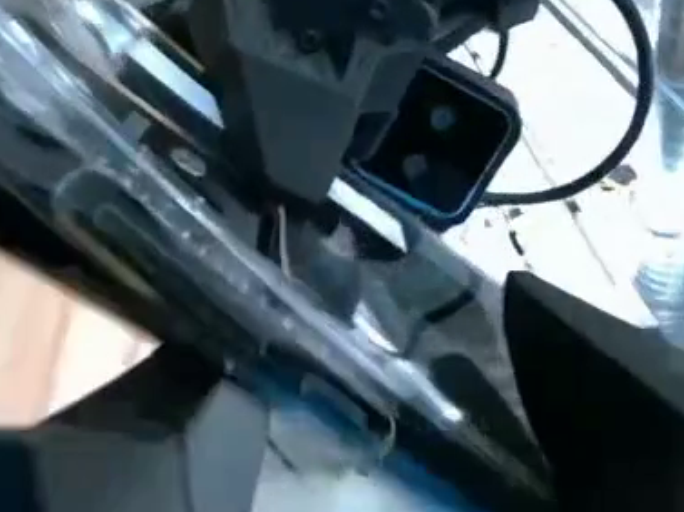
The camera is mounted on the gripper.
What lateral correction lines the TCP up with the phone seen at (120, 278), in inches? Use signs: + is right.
-1.7
